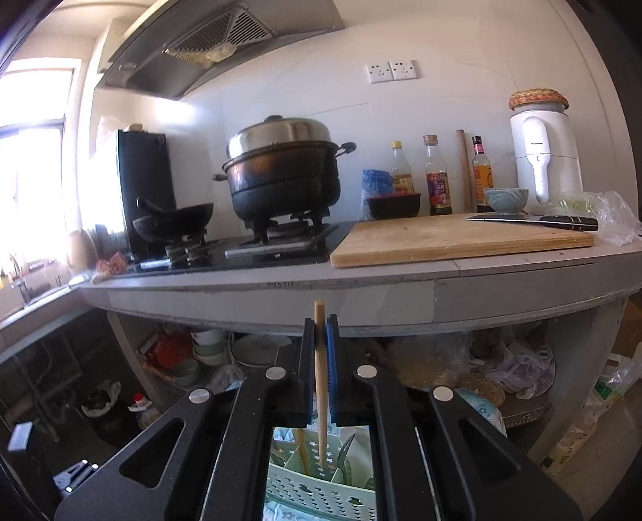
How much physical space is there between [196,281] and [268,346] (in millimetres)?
449

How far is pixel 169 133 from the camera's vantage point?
97.8cm

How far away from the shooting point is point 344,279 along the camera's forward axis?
11.80 inches

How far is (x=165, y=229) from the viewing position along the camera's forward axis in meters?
0.634

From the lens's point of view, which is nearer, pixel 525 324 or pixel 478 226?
pixel 478 226

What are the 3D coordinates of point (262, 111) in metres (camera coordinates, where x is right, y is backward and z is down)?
(-0.223, -0.829, -0.613)

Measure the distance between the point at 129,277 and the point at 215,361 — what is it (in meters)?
0.411

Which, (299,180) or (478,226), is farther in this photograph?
(299,180)

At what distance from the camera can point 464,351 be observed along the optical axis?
1.557 feet

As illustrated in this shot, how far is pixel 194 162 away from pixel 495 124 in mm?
1259

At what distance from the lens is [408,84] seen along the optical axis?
0.641 meters

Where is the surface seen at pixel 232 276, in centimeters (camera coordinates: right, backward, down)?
(-14.1, -38.7, 1.8)

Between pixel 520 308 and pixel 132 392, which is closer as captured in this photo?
pixel 520 308

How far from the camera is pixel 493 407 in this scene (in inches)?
12.61

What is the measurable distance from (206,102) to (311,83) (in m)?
0.522

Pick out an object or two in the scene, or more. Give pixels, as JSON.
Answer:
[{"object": "basket", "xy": [321, 481]}]

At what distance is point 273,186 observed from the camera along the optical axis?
48.1cm

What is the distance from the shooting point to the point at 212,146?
36.87 inches
